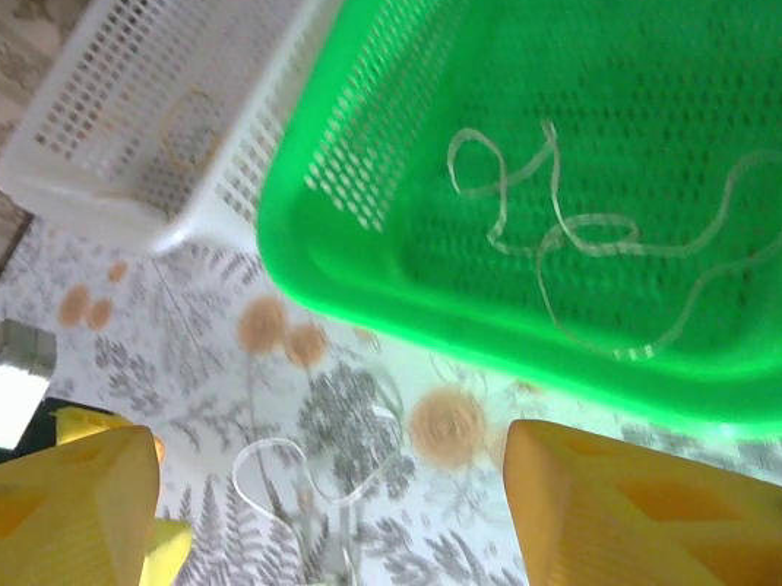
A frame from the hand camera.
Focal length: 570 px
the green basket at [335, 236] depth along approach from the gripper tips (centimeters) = 22
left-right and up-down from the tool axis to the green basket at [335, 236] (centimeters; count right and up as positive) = (1, -7)
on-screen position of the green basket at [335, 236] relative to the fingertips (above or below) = above
